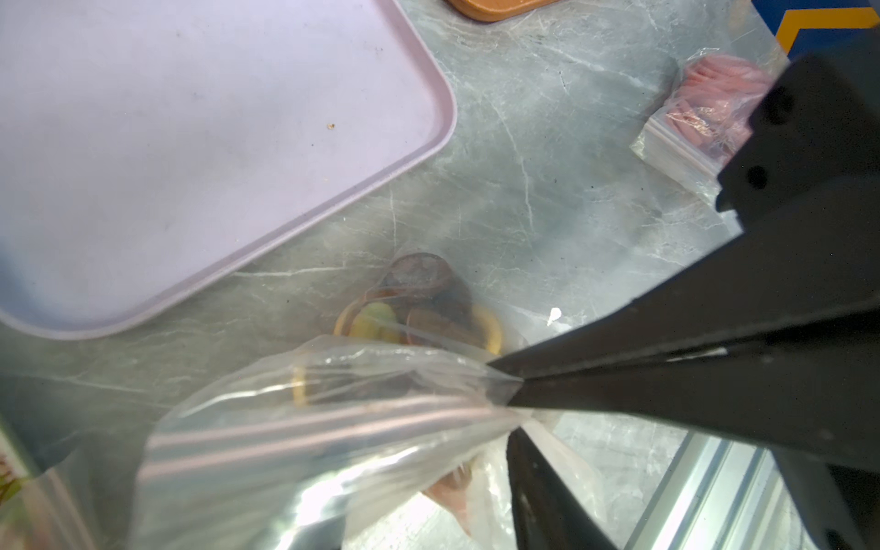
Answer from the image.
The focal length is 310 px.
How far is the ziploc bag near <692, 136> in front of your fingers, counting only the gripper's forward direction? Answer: 17.3 cm along the approach axis.
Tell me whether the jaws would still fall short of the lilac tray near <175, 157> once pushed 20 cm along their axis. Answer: no
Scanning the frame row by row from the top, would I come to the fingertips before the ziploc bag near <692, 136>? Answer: No.
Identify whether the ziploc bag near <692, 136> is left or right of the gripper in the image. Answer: Right for the ziploc bag near <692, 136>.
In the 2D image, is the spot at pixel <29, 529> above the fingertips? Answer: No.
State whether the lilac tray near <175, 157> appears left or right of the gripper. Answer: Left, no doubt.
